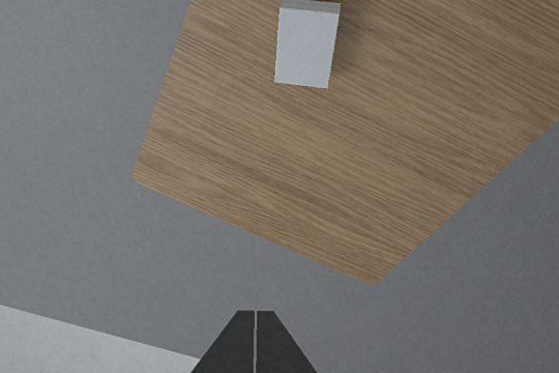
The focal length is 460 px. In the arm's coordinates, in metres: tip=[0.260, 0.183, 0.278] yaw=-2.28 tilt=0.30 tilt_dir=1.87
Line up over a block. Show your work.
Block: at (305, 41)
Spot straight below the gripper: (311, 47)
Gap right in the picture ≈ -0.004 m
Gap up in the picture ≈ 0.003 m
Picture right, in the arm's axes = (cos(yaw), sin(yaw)) = (cos(-2.28), sin(-2.28)) = (-0.651, -0.759)
Picture up, in the arm's axes = (-sin(yaw), cos(yaw)) = (0.759, -0.651)
Move = gap right · picture right + gap up · picture up = -0.004 · (-0.651, -0.759) + 0.003 · (0.759, -0.651) = (0.005, 0.001) m
Goal = tip + move = (0.260, 0.183) + (0.005, 0.001) = (0.265, 0.184) m
Length of the move = √(0.005² + 0.001²) = 0.005 m
Already lined up (within 0.02 m)? 0.005 < 0.02, so yes
